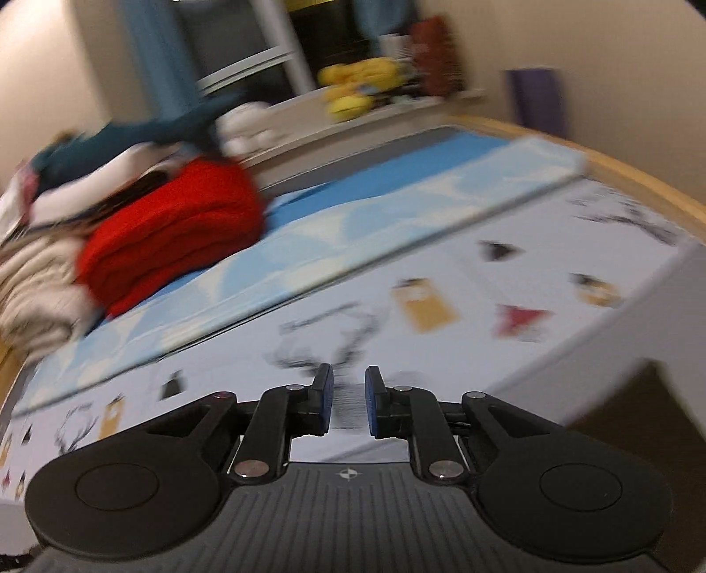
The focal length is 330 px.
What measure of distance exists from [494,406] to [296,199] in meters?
0.963

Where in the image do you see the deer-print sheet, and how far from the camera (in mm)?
[441,308], 473 mm

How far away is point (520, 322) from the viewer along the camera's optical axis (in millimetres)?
401

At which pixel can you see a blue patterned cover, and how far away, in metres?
(390, 222), 0.713 metres

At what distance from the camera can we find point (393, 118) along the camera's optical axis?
119.8cm

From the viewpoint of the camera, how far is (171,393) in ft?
1.669

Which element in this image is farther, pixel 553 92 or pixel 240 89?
pixel 240 89

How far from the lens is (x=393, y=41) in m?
1.335

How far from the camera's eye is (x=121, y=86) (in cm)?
106.7

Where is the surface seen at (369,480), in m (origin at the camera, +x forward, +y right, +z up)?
(0.055, 0.003, -0.035)

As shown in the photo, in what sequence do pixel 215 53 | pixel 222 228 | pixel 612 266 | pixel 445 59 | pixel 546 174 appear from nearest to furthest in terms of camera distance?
pixel 612 266
pixel 546 174
pixel 222 228
pixel 445 59
pixel 215 53

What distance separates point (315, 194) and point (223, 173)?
285 millimetres

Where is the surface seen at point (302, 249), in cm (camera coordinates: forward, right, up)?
(74.1, -11.1, 10.5)

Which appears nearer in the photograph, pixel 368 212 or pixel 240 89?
pixel 368 212

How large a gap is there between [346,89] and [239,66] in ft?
3.210

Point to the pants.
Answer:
(636, 405)

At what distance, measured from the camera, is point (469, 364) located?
384 mm

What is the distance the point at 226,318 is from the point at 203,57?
6.361 ft

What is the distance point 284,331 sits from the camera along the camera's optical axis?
54.9 cm

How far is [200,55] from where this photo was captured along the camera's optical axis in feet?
5.030
